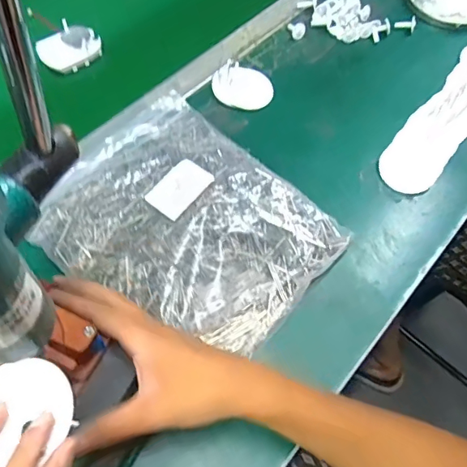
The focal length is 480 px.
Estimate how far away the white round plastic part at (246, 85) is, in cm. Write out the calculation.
Opposite edges: (212, 77), (271, 101)
Real size ~ 7.9 cm
Size in the image = sqrt((271 - 212)**2 + (101 - 77)**2) = 64 px
Depth = focal length * real size / size in the image = 480 * 7.9 / 64 = 59.2 cm
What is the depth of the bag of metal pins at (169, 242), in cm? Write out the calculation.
Opposite edges: (79, 163), (280, 318)
Real size ~ 25.2 cm
Size in the image = sqrt((280 - 79)**2 + (318 - 163)**2) = 254 px
Depth = focal length * real size / size in the image = 480 * 25.2 / 254 = 47.6 cm
